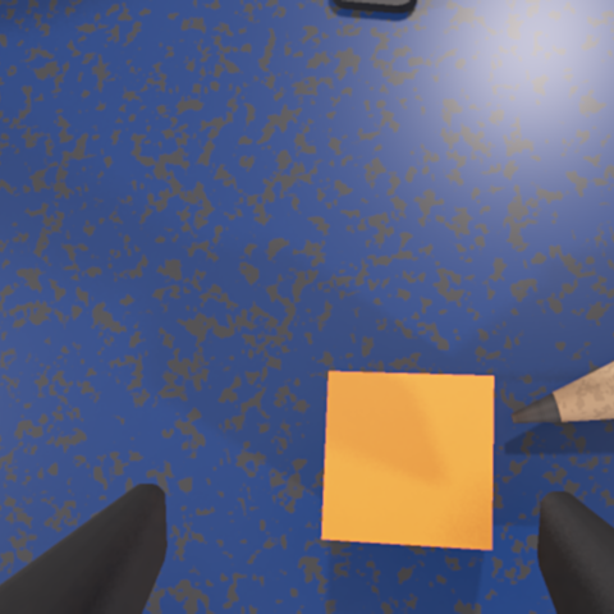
The up/down offset of pixel (362, 104) from the tool axis, in the gripper's frame, is 6.3 cm up.
The off-center distance of the cube from the gripper centerline is 0.9 cm right.
The cube is at a depth of 12.5 cm.
